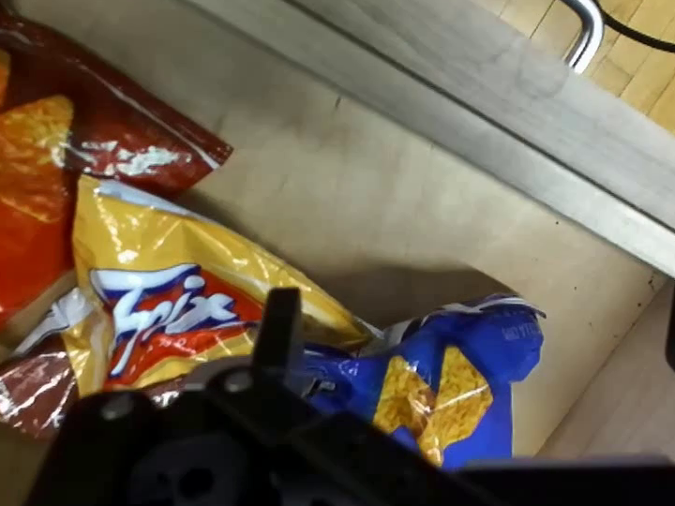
Can you tell how far the spot at [487, 85] is from the camera?
a) 4.5 inches
b) 6.4 inches
b

Is the blue chip bag at pixel [455, 391] or the spot at [590, 393] the nearer one?
a) the blue chip bag at pixel [455, 391]
b) the spot at [590, 393]
a

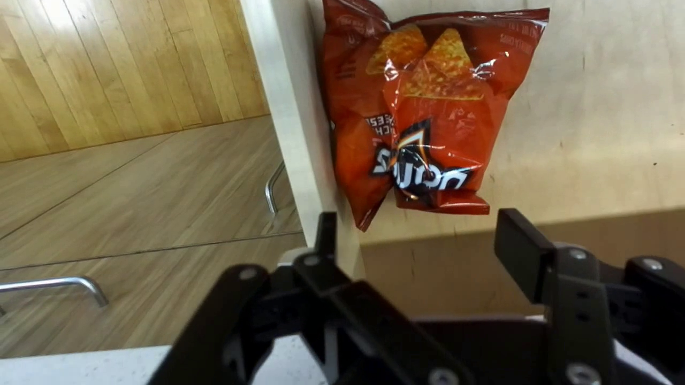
Can you tell how far the chip bag at pixel [433, 117] is from the camera?
a) 4.7 inches
b) 2.8 inches
c) 7.8 inches
c

Is the spot at [562, 29] or the spot at [377, 340] the nearer one?
a) the spot at [377, 340]
b) the spot at [562, 29]
a

